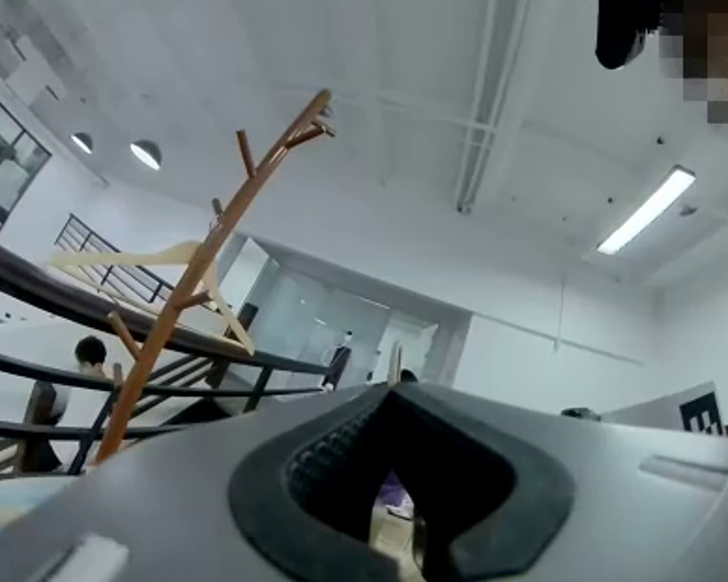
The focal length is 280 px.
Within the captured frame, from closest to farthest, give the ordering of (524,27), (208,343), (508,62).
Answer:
(208,343)
(524,27)
(508,62)

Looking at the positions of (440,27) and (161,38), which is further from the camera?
(161,38)

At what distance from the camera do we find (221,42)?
2373 mm

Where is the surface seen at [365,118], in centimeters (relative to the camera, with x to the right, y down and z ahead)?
(-0.8, -195.8, 285.5)

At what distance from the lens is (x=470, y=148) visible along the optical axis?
247.7 cm

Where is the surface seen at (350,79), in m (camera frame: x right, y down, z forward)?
(-0.177, -2.157, 2.417)

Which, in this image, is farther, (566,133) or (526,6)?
(566,133)

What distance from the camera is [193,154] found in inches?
169.62

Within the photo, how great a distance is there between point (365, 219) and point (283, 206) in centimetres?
122.7

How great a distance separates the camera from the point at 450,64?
1859 mm

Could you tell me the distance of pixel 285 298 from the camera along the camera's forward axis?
14.900ft

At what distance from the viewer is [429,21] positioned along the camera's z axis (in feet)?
5.172

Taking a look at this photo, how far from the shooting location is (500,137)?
7.087 feet

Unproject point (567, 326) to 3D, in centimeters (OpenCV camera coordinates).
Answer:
(233.2, 48.0, 280.8)

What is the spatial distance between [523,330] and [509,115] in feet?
7.439

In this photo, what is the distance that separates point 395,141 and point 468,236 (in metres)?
1.470

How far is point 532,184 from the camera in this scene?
8.499 ft

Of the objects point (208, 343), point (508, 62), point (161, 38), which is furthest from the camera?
point (161, 38)

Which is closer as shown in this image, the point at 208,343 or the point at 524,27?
the point at 208,343

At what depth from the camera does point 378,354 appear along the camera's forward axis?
161.49 inches

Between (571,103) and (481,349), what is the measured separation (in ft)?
8.398

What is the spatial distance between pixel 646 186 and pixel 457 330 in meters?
2.648

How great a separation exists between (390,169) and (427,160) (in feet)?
1.980
